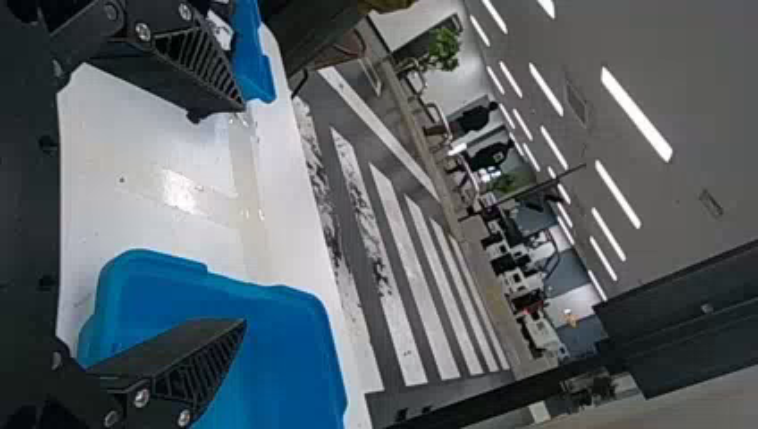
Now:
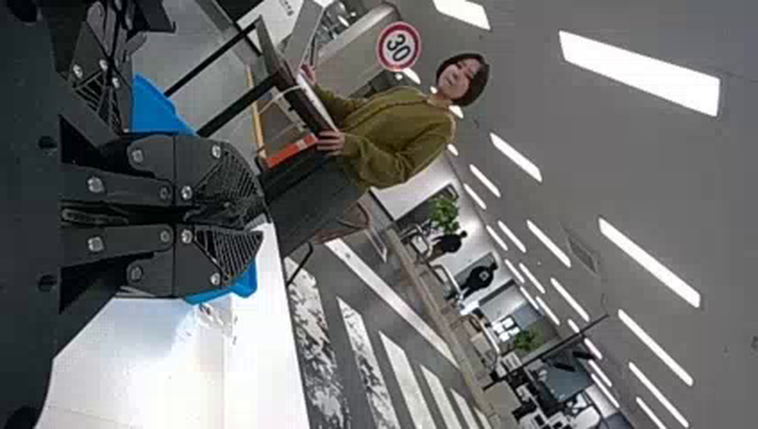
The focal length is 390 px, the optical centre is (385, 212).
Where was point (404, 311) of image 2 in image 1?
[394, 146]
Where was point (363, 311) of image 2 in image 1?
[355, 143]
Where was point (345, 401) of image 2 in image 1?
[337, 217]
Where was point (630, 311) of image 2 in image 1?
[605, 162]
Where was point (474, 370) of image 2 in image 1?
[453, 204]
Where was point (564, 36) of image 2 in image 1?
out of view
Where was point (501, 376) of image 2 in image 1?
[476, 211]
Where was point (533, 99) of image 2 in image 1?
out of view
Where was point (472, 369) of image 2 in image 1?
[452, 203]
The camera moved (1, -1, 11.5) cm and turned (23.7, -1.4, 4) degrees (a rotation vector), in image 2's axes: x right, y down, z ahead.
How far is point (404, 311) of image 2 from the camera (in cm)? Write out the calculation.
Same point in image 1: (394, 146)
Lens distortion: small
Without the rotation = (394, 146) rotated by (-23.7, 1.4, -4) degrees = (405, 309)
Disparity in y = 309 − 311 = -2 px, too small to triangulate
Depth ≈ 553.8 cm
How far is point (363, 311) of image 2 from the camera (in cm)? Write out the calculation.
Same point in image 1: (355, 143)
Lens distortion: small
Without the rotation = (355, 143) rotated by (-23.7, 1.4, -4) degrees = (365, 309)
Disparity in x = 365 − 363 = 2 px, too small to triangulate
Depth ≈ 383.9 cm
